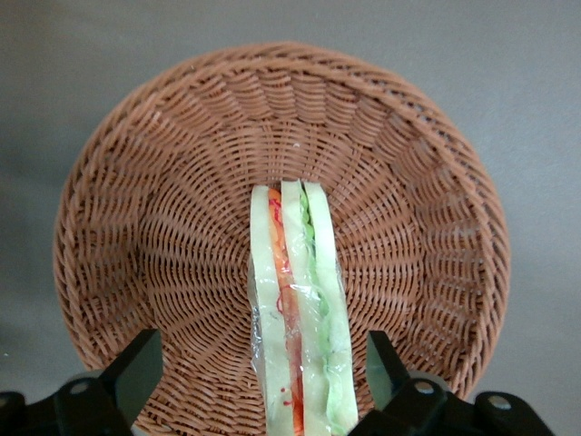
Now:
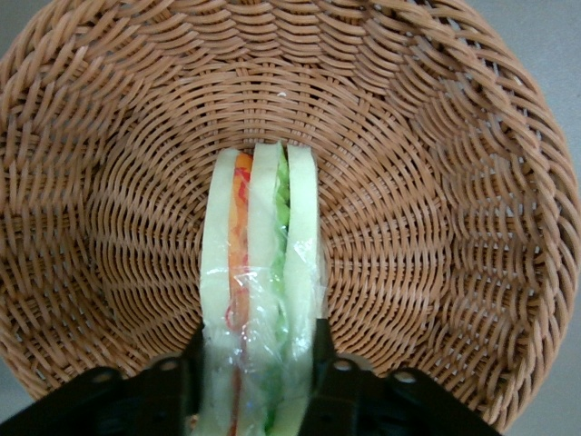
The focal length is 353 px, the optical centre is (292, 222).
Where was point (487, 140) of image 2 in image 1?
[442, 182]
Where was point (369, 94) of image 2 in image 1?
[361, 146]
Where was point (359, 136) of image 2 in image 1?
[353, 176]
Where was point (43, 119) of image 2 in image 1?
[122, 161]
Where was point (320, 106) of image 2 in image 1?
[324, 154]
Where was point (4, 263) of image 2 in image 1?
[81, 268]
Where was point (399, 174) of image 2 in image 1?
[383, 205]
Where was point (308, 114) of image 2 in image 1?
[315, 160]
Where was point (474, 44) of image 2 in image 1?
[431, 120]
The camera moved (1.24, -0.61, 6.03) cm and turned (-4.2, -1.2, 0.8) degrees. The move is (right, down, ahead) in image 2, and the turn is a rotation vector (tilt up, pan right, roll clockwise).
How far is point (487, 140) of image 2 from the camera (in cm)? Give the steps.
Same point in image 1: (442, 182)
Lens distortion: small
Without the rotation = (442, 182) rotated by (4.2, 1.2, -0.8) degrees = (452, 153)
Disparity in x = 452 - 487 = -35 px
Pixels from centre = 452 - 292 = 160 px
Depth = (focal length * move right - pixels from centre * move ahead) / disparity = (353 * 1.24 - 160 * 6.03) / (-35) = (437.72 - 964.8) / (-35) = -527.08 / (-35) = 15.1 cm
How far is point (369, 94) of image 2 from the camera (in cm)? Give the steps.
Same point in image 1: (361, 146)
Lens distortion: small
Without the rotation = (361, 146) rotated by (4.2, 1.2, -0.8) degrees = (369, 117)
Disparity in y = 117 - 94 = 23 px
Pixels from centre = 117 - 222 = -105 px
Depth = (focal length * move down - pixels from centre * move ahead) / disparity = (353 * (-0.61) - (-105) * 6.03) / 23 = (-215.33 - (-633.15)) / 23 = 417.82 / 23 = 18.2 cm
